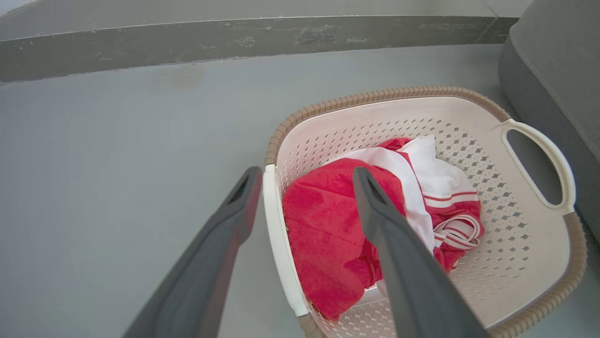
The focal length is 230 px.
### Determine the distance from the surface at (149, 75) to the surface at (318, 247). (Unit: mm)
407 millimetres.

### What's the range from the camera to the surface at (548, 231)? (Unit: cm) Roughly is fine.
22 centimetres.

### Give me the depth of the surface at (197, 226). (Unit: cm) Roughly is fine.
30 centimetres.

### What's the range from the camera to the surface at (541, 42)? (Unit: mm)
342 millimetres.

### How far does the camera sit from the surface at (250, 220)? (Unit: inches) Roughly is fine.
4 inches.

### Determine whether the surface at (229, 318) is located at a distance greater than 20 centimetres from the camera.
Yes.

